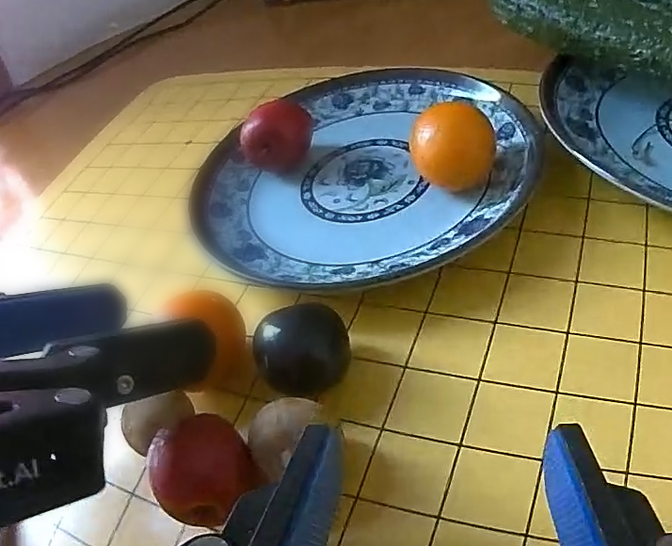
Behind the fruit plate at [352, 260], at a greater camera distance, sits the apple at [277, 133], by 0.034 metres.
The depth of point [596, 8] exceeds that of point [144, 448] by 0.061 metres.
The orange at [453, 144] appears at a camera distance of 0.206 metres.
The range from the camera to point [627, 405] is 0.148 metres.
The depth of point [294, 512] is 0.089 metres.
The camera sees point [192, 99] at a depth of 0.356 metres.
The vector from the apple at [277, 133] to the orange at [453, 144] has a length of 0.079 metres.
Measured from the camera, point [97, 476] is 0.099 metres away.
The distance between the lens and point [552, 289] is 0.184 metres.
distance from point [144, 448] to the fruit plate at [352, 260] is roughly 0.098 metres
